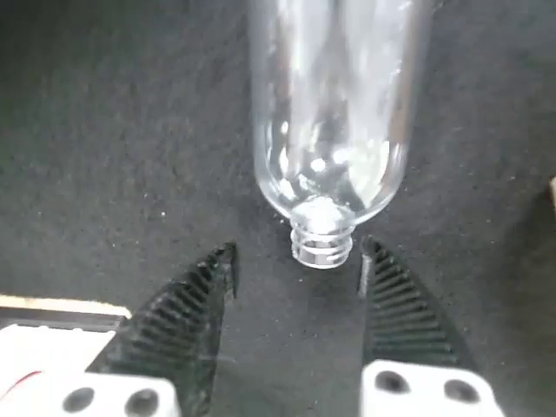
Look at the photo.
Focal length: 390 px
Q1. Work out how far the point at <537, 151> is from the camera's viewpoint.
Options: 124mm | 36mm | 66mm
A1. 124mm

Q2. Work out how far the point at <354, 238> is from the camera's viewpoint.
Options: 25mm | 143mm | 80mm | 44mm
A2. 143mm

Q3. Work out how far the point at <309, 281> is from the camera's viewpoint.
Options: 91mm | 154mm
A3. 154mm

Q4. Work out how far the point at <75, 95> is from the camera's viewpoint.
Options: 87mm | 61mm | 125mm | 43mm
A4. 125mm

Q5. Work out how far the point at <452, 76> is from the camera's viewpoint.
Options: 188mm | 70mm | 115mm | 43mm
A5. 115mm

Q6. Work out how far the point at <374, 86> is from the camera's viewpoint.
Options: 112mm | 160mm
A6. 112mm

